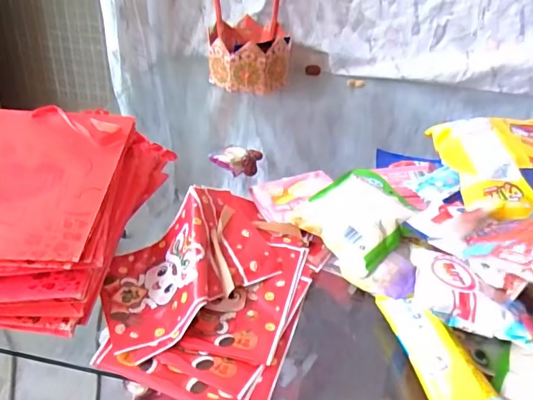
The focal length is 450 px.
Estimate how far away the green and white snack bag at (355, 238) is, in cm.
57.3
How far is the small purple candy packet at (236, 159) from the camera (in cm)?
70.2
